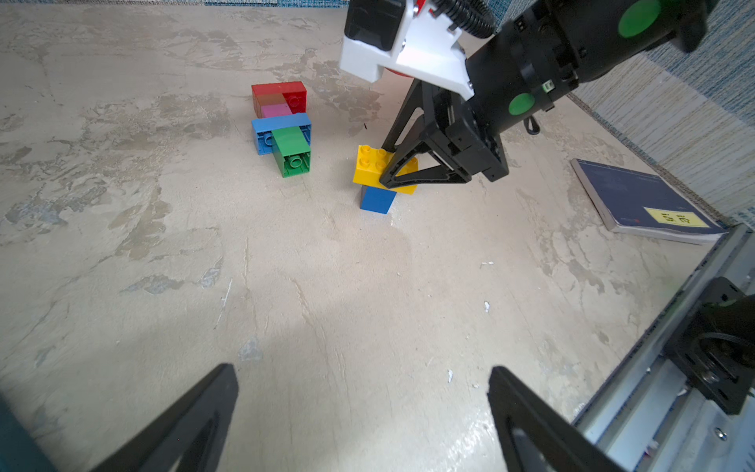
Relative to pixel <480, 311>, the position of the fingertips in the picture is lower.
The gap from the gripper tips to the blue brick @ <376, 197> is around 20 cm.
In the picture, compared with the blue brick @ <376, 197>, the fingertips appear lower.
